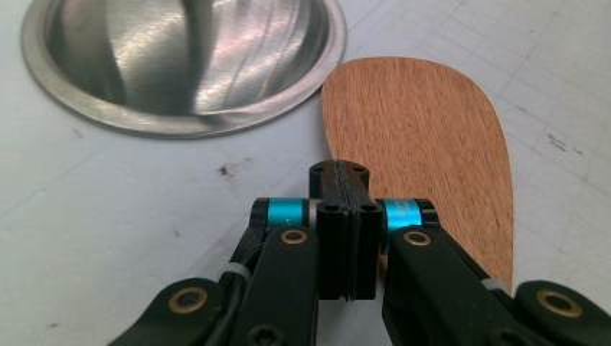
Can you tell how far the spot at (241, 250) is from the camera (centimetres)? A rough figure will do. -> 7 cm
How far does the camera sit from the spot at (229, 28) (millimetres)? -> 145 mm
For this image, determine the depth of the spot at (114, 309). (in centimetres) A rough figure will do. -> 9 cm
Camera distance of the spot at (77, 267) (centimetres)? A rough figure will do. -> 9 cm
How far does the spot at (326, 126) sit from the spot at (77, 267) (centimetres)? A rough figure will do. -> 10 cm
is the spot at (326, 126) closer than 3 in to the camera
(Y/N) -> N
